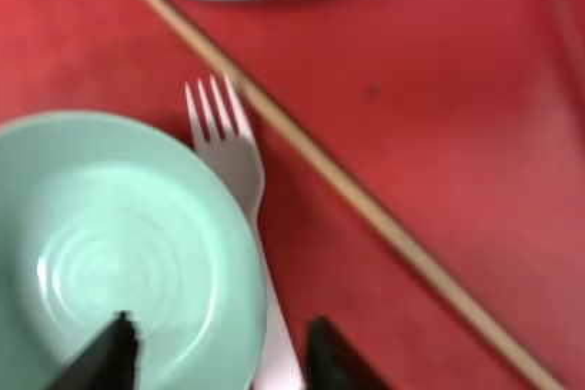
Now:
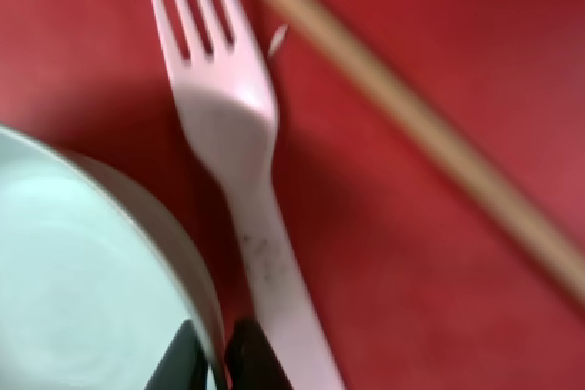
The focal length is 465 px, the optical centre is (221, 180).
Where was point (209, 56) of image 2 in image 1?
[222, 141]
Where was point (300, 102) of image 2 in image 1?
[277, 173]
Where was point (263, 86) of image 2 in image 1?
[257, 163]
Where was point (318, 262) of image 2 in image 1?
[286, 276]
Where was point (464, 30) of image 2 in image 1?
[373, 136]
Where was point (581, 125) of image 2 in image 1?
[441, 194]
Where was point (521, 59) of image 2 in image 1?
[406, 154]
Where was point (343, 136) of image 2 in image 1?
[302, 195]
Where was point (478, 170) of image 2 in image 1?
[383, 219]
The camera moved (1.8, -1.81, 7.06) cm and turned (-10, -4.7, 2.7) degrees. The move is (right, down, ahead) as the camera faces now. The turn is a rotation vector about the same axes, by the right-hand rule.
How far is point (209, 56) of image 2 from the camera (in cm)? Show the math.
Match in image 1: (222, 141)
Lens distortion: small
Without the rotation = (222, 141) rotated by (10, 4.7, -2.7) degrees = (257, 56)
Shift in x = 257 - 209 = 48 px
Pixels from centre = 257 - 221 = 36 px
Depth = (focal length * move right - pixels from centre * move ahead) / shift = (465 * 1.8 - 36 * 7.06) / 48 = (837 - 254.16) / 48 = 582.84 / 48 = 12.1 cm
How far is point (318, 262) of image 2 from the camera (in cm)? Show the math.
Match in image 1: (286, 276)
Lens distortion: small
Without the rotation = (286, 276) rotated by (10, 4.7, -2.7) degrees = (326, 190)
Shift in y = 190 - 262 = -72 px
Pixels from centre = 190 - 180 = 10 px
Depth = (focal length * move down - pixels from centre * move ahead) / shift = (465 * (-1.81) - 10 * 7.06) / (-72) = (-841.65 - 70.6) / (-72) = -912.25 / (-72) = 12.7 cm
